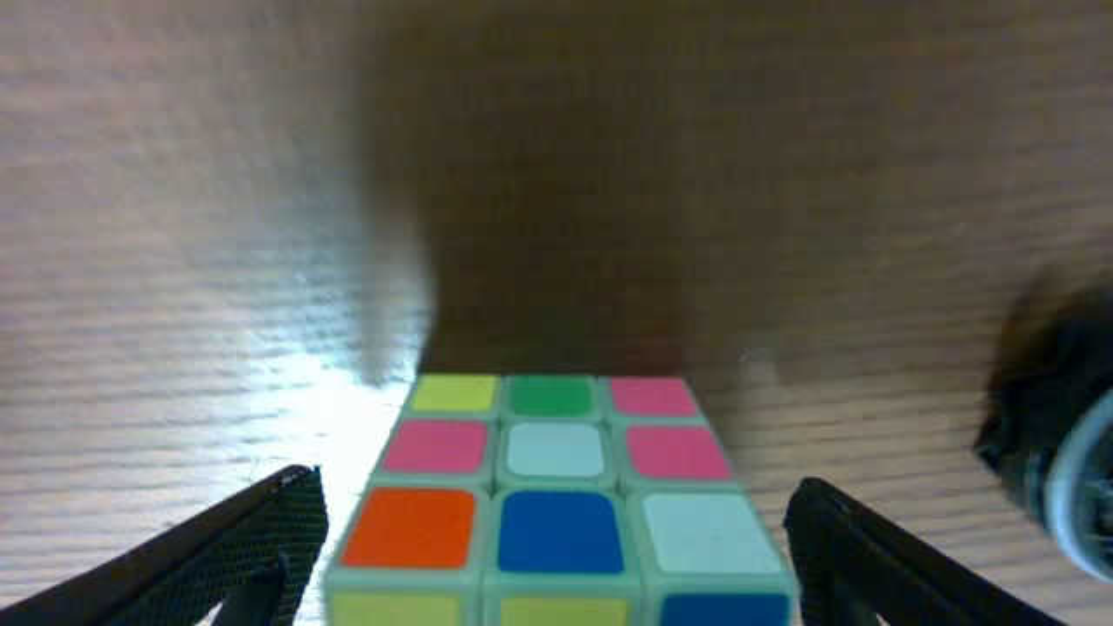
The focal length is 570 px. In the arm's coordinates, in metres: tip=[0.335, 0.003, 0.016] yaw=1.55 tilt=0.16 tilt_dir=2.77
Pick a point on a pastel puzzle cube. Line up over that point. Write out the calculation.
Pastel puzzle cube: pixel (553, 454)
Spot straight below the gripper: (544, 435)
Error right in the picture ≈ 0.000 m
Error up in the picture ≈ 0.015 m, after correcting for the viewing angle (in raw pixels, the point is below the landing spot)
Picture right, in the arm's axes = (cos(yaw), sin(yaw)) = (cos(1.55), sin(1.55)) = (0.021, 1.000)
Picture up, in the arm's axes = (-sin(yaw), cos(yaw)) = (-1.000, 0.021)
Move = error right · picture right + error up · picture up = 0.000 · (0.021, 1.000) + 0.015 · (-1.000, 0.021) = (-0.015, 0.000) m
New position = tip + move = (0.335, 0.003) + (-0.015, 0.000) = (0.320, 0.003) m
Distance to move = √((-0.015)² + 0.000²) = 0.015 m
Already lined up (within 0.02 m)? 0.015 < 0.02, so yes
